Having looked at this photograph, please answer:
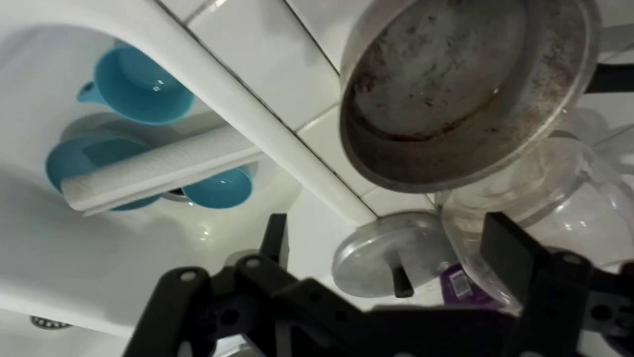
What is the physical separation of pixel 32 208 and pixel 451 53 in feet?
1.805

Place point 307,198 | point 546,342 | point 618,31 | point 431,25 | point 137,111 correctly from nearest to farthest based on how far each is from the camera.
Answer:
point 546,342
point 431,25
point 618,31
point 137,111
point 307,198

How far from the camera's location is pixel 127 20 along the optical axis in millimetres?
214

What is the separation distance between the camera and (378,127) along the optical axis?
1.004ft

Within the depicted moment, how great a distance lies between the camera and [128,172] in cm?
45.1

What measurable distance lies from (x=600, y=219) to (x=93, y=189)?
21.91 inches

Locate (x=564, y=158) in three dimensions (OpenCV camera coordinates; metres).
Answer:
(0.236, -0.021, 0.350)

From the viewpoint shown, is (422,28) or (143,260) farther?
(143,260)

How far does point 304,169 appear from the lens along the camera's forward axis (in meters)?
0.329

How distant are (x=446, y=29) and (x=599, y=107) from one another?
18.9 centimetres

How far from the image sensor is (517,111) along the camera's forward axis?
28.4 centimetres

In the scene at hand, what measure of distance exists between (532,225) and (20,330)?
98.1 cm

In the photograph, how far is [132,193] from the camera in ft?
1.525

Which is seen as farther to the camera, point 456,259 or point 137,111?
point 456,259

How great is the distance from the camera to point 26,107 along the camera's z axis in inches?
17.25

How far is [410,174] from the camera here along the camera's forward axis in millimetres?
294

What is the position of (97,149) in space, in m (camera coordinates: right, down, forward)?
(-0.305, -0.043, 0.500)

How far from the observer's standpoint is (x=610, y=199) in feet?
1.091

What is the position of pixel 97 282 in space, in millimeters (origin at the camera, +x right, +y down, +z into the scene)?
(-318, 146, 521)

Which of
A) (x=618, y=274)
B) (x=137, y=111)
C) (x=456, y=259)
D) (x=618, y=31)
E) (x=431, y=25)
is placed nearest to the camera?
(x=618, y=274)

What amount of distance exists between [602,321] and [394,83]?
0.668ft

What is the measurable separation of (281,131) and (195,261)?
437mm

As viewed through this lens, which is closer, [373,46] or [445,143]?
[373,46]
